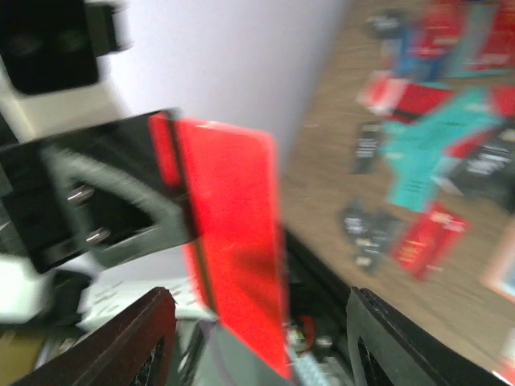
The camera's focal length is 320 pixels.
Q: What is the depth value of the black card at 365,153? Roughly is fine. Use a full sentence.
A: Relative to the camera, the black card at 365,153 sits at a depth of 0.48 metres.
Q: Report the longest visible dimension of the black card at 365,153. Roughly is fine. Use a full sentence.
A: The physical length of the black card at 365,153 comes to roughly 0.08 metres.
